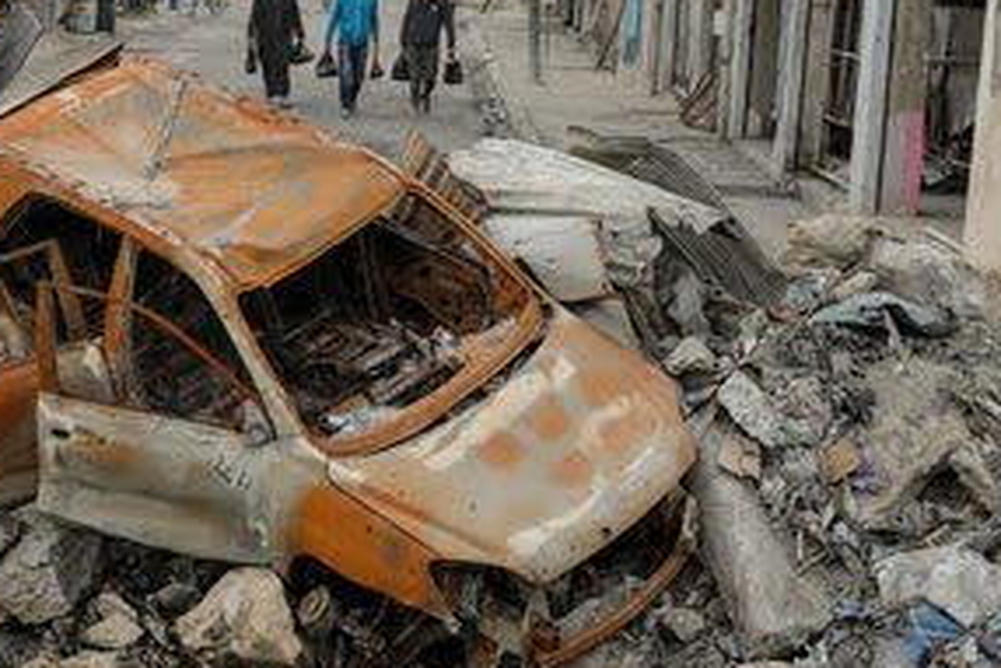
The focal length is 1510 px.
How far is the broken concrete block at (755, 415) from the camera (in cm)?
604.7
